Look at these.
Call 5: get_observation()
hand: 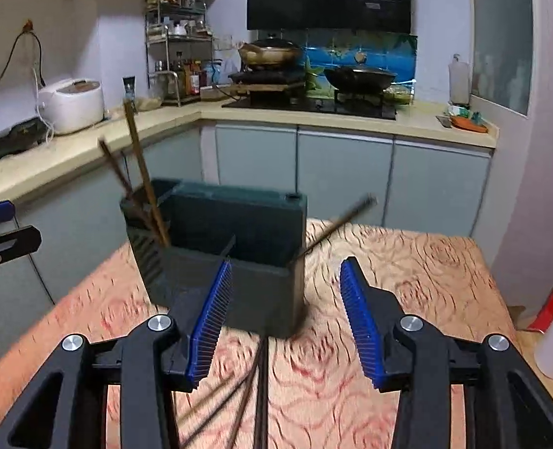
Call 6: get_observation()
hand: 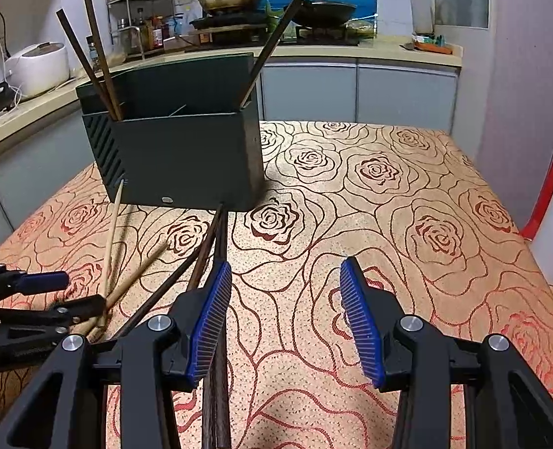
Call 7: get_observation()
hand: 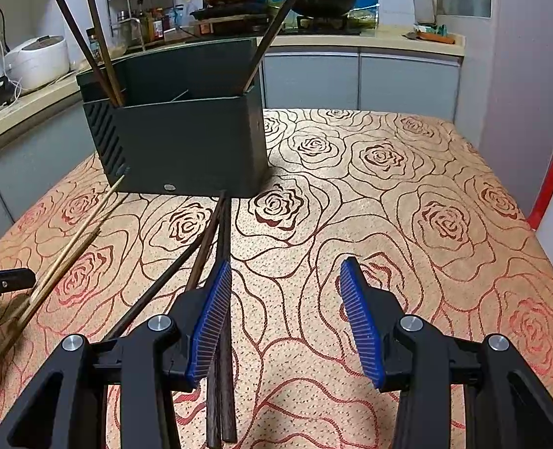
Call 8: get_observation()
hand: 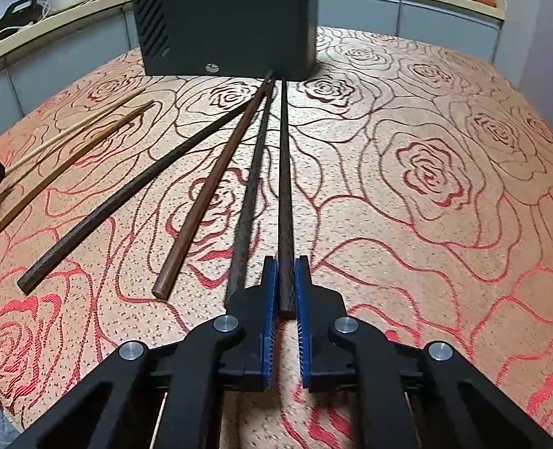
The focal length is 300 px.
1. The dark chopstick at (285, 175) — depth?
The scene depth at the dark chopstick at (285, 175) is 0.181 meters.
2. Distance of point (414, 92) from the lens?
The scene depth at point (414, 92) is 0.273 meters.
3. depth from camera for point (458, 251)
Point (458, 251) appears at a camera distance of 0.138 meters.
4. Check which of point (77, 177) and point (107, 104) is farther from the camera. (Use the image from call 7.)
From the camera's viewpoint, the farther of point (77, 177) and point (107, 104) is point (77, 177).
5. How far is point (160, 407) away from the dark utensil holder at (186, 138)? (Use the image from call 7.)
Taking depth into account, point (160, 407) and the dark utensil holder at (186, 138) are 0.280 meters apart.
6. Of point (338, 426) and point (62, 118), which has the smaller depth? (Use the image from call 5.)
In the depth comparison of point (338, 426) and point (62, 118), the closer one is point (338, 426).
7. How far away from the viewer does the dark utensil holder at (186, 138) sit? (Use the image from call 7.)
The dark utensil holder at (186, 138) has a depth from the camera of 0.293 meters.
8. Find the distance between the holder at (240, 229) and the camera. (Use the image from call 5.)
The picture puts the holder at (240, 229) at a depth of 0.335 meters.
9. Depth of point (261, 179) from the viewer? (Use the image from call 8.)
From the lens, point (261, 179) is about 0.180 meters away.
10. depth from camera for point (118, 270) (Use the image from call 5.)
The depth of point (118, 270) is 0.461 meters.
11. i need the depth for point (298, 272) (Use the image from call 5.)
The distance from the camera to point (298, 272) is 0.328 meters.
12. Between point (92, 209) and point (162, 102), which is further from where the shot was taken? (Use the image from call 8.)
Of the pair point (162, 102) and point (92, 209), the one farther out is point (162, 102).
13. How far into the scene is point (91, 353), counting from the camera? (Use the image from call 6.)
The camera is separated from point (91, 353) by 0.070 meters.
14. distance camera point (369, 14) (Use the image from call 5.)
Looking through the camera, point (369, 14) is about 1.129 meters away.
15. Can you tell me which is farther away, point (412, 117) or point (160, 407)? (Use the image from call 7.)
In terms of distance to the camera, between point (412, 117) and point (160, 407) the larger belongs to point (412, 117).
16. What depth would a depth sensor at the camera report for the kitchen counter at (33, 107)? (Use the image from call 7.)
The camera is separated from the kitchen counter at (33, 107) by 0.568 meters.
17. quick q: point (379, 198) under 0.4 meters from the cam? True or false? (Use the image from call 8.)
True.
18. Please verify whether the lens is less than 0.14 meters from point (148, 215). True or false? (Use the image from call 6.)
False.
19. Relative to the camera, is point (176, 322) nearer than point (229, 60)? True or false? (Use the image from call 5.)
True.
